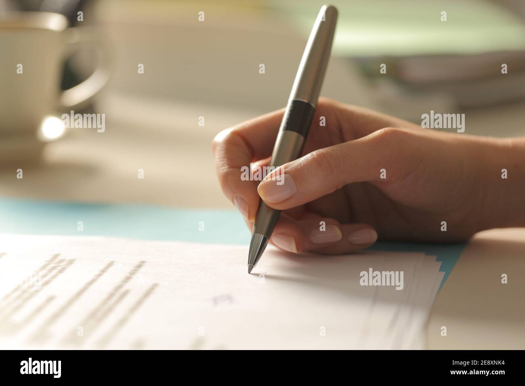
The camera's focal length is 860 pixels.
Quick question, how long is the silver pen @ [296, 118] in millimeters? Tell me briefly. It comes to about 130 millimeters.
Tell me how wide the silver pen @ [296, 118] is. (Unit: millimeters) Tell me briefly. Around 13 millimeters across.
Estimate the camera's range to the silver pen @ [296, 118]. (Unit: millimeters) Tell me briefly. Roughly 397 millimeters from the viewpoint.
